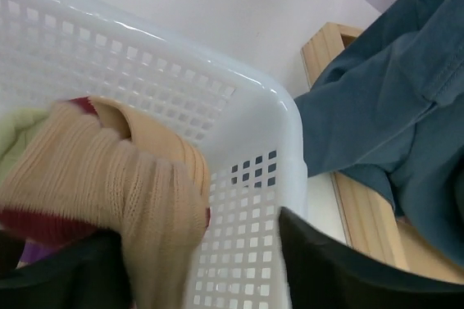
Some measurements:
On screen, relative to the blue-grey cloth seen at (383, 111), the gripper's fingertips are lower.
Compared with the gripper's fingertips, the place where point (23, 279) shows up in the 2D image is lower.
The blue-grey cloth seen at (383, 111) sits 18.7 cm from the gripper's fingertips.
